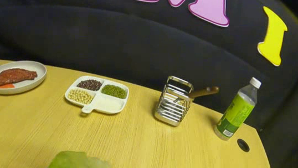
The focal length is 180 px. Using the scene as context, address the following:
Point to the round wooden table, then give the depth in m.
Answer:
(160,167), 0.330 m

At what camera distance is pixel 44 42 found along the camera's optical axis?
60.1 cm

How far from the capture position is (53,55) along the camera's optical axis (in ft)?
2.053

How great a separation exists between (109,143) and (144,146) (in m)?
0.079

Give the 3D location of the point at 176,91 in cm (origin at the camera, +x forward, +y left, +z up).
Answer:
(45.4, -6.8, -1.9)

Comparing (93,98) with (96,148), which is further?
(93,98)

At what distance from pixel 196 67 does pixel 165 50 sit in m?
0.134

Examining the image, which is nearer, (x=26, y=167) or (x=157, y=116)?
(x=26, y=167)

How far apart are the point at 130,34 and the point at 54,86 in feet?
1.069

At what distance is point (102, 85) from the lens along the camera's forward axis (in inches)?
21.37

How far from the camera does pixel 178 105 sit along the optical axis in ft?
1.544

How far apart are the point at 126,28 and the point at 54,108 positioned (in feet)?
1.275

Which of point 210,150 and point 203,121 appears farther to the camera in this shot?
point 203,121

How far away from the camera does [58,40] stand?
1.974 ft

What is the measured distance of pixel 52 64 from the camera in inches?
25.26

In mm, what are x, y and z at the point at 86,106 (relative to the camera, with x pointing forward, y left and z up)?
(418, 151, -60)

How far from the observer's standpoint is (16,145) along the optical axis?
0.256 metres

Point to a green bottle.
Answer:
[238, 110]

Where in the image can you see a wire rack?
[174, 102]

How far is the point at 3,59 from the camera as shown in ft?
2.014
